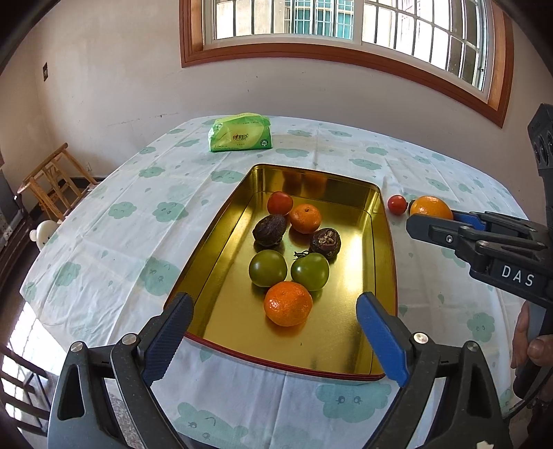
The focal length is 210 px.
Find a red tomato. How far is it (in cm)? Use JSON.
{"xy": [396, 203], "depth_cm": 27.9}
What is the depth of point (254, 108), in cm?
80.3
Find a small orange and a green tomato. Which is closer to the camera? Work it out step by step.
Small orange: at (287, 304), depth ≈ 16.3 cm
Green tomato: at (268, 270), depth ≈ 19.0 cm
Comparison: 16.3 < 19.0
Closer: small orange
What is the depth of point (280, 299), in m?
0.167
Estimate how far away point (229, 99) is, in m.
0.791
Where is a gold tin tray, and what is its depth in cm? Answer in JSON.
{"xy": [231, 323], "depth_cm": 18.1}
